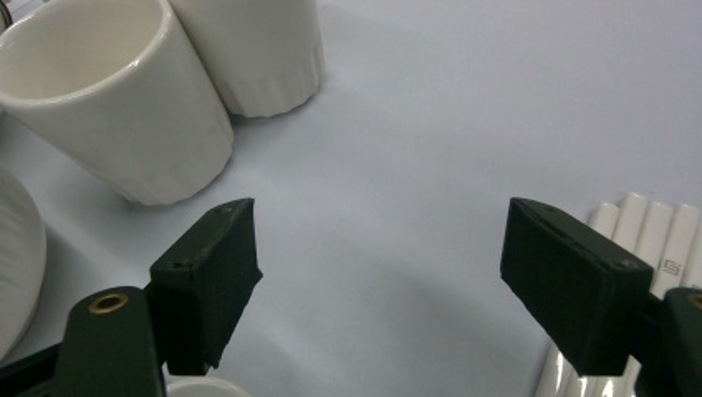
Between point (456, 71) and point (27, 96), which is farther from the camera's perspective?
point (456, 71)

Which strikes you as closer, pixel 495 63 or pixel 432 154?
pixel 432 154

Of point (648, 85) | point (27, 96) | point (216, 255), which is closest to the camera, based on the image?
point (216, 255)

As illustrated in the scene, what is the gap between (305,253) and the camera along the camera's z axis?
14.6cm

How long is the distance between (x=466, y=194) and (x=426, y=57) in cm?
8.8

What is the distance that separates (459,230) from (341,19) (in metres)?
0.153

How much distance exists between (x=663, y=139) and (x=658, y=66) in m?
0.048

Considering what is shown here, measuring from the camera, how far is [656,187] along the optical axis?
0.482 ft

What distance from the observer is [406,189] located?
15.7cm

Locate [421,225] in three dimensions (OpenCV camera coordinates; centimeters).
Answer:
(2.9, 1.1, 14.8)

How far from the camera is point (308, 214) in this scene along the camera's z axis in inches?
6.12

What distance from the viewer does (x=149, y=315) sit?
6.1 centimetres

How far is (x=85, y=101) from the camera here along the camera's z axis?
0.347 feet

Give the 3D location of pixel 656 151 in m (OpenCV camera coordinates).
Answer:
(0.133, -0.020, 0.155)

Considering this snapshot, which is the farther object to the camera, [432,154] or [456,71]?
[456,71]

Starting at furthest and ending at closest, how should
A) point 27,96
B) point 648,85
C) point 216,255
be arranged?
point 648,85 > point 27,96 > point 216,255

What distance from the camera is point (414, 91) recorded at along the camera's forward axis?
0.186m

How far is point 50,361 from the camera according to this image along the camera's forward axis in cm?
5.8

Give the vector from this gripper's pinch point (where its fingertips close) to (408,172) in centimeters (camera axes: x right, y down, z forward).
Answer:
(1.7, -1.8, 4.9)

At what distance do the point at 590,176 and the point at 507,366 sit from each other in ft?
0.292

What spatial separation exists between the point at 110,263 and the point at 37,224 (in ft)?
0.106

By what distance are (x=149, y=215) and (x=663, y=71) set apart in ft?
0.840

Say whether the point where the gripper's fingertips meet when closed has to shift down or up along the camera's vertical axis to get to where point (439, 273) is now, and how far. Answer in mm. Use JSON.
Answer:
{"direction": "down", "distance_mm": 22}

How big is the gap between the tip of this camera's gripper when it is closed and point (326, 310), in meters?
0.045

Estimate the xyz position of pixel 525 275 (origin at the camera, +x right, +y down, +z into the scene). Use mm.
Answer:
(41, 18, 84)

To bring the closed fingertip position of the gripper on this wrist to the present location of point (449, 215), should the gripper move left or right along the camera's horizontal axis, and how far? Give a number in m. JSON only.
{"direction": "right", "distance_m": 0.032}

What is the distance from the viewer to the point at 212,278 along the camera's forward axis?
69 mm
